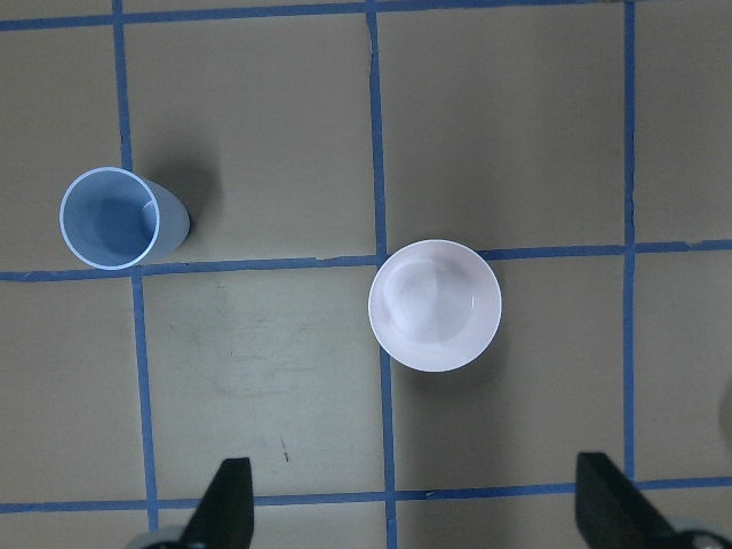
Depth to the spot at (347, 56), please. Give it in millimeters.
The camera is 491 mm from the spot at (347, 56).

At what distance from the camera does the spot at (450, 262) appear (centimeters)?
About 50 cm from the camera.

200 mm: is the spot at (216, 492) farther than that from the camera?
no

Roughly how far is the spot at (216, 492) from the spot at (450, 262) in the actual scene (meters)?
The distance is about 0.40 m.

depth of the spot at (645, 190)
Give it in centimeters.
50 cm.

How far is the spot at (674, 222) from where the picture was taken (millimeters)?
It's 503 mm away.

